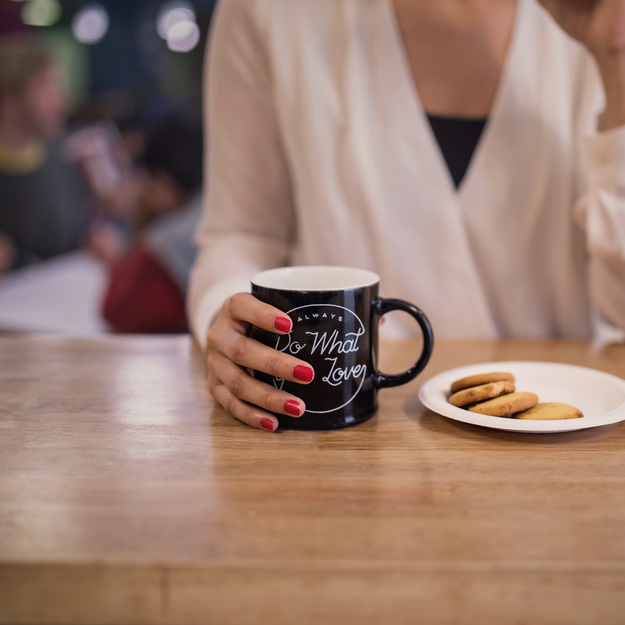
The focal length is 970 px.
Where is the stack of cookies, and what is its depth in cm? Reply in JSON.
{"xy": [504, 398], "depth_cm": 63.3}
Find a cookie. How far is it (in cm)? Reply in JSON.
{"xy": [549, 412], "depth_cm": 62.6}
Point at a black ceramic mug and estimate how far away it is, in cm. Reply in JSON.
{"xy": [332, 340], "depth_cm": 60.6}
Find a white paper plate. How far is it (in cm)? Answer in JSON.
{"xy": [547, 387], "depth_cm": 71.8}
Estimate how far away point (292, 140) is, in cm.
95.9
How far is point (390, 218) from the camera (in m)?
0.960
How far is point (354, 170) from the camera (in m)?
0.947
